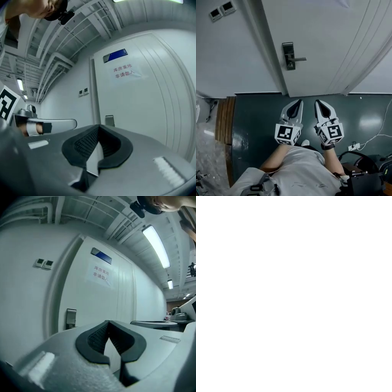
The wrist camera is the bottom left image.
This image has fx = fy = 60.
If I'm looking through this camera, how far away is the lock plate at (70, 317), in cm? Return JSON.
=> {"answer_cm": 39.4}
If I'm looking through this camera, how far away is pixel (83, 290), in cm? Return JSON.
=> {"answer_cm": 46.7}
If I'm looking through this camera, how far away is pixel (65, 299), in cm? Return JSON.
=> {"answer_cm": 40.0}
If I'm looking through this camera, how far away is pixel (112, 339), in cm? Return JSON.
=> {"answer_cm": 8.7}
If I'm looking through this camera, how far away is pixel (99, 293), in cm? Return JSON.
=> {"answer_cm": 53.0}
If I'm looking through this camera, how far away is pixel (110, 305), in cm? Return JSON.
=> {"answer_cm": 56.7}
